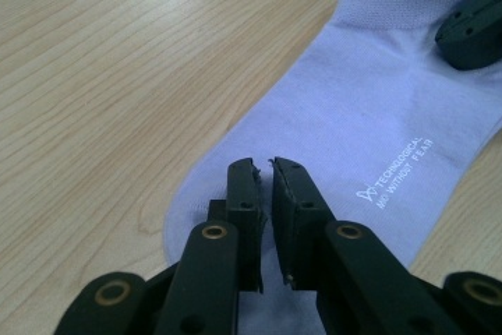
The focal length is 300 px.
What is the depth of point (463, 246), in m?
0.113
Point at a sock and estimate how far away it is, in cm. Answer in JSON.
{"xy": [386, 120], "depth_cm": 11.8}
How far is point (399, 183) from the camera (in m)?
0.102
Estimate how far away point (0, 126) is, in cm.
13.8
